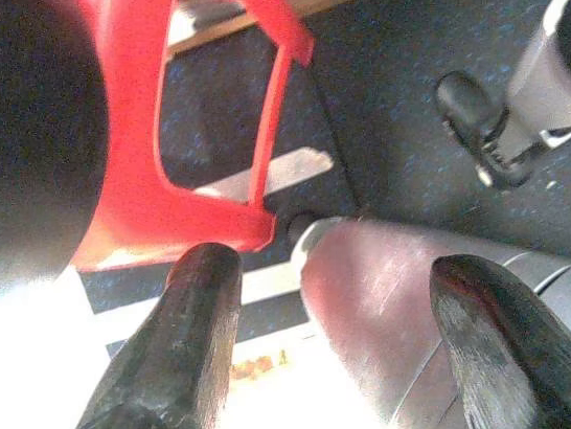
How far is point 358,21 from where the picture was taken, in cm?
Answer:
Approximately 60.9 cm
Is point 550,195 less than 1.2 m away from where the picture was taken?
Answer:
Yep
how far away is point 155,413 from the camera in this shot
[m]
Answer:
Approximately 0.054 m
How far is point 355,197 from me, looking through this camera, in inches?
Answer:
Approximately 25.0 in
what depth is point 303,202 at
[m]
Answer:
Approximately 0.638 m
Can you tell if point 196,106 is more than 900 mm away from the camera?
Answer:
Nope
